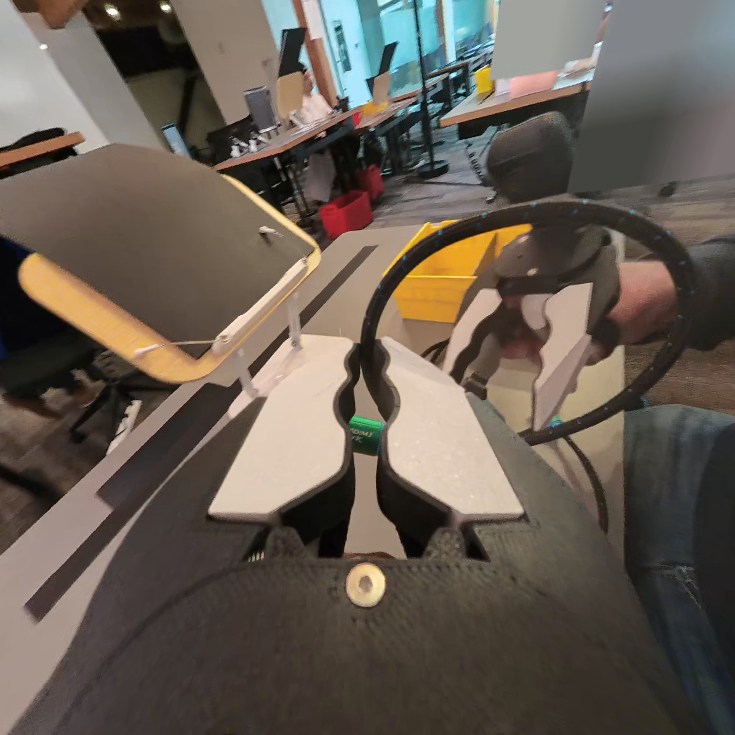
Q: Could you check if the bin at pixel (435,294) is closer to the camera than 200 millimetres? (Y/N)
A: N.
Q: What's the z-distance of the stand at pixel (136,246) from the camera? (Unit: millimetres) Tell me briefly.
A: Roughly 414 millimetres.
Q: i need the depth for the green plug at pixel (365,435)
(Unit: millimetres) Tell me briefly.
A: Looks like 146 millimetres.
